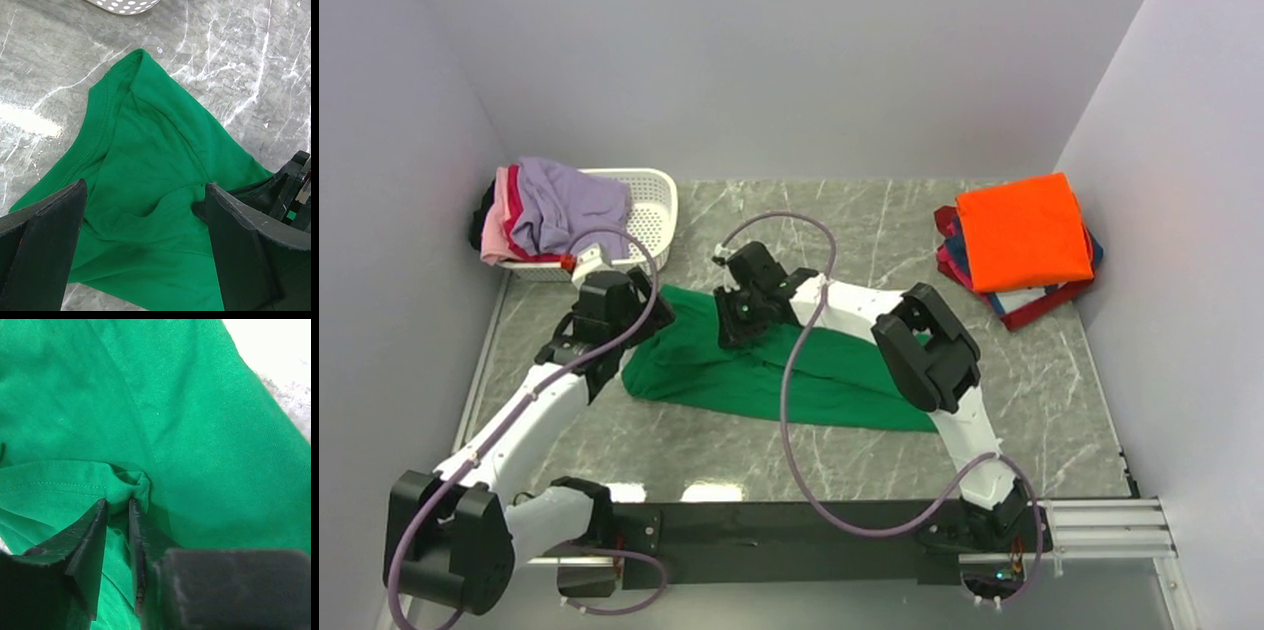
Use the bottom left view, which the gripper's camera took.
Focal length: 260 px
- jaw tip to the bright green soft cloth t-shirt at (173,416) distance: 59 mm.
